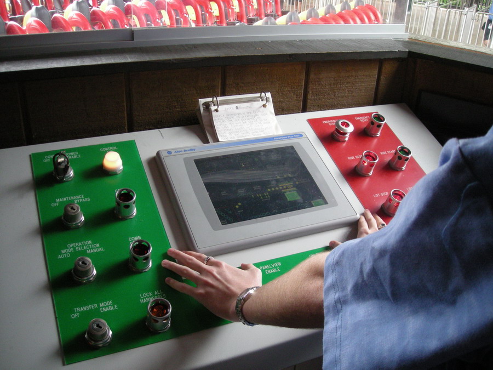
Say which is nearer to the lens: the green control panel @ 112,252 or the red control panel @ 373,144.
the green control panel
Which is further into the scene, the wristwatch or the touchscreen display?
the touchscreen display
